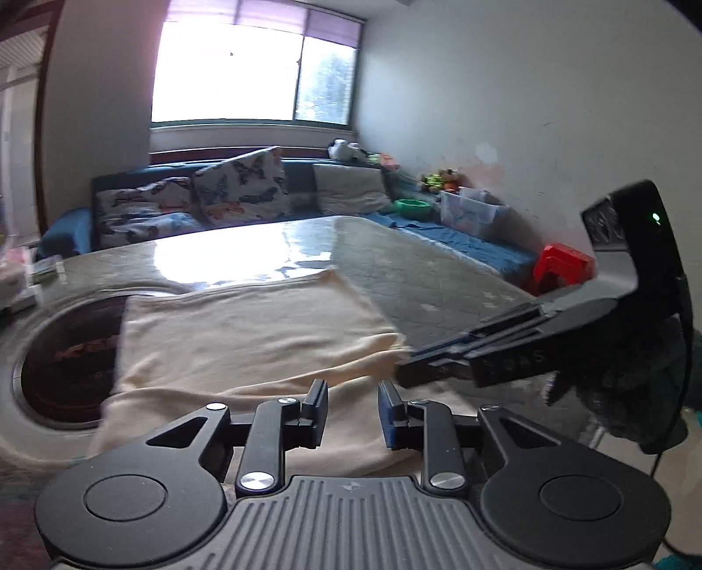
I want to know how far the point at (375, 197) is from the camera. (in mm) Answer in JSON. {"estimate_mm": 2427}
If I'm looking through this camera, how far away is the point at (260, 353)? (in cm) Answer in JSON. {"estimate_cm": 29.6}
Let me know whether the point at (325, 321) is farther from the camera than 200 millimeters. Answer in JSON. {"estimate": true}
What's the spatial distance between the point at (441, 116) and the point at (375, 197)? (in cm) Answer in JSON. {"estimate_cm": 92.0}
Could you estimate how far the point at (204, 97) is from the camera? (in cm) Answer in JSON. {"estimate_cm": 220.6}
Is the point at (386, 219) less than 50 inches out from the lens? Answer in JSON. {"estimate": false}
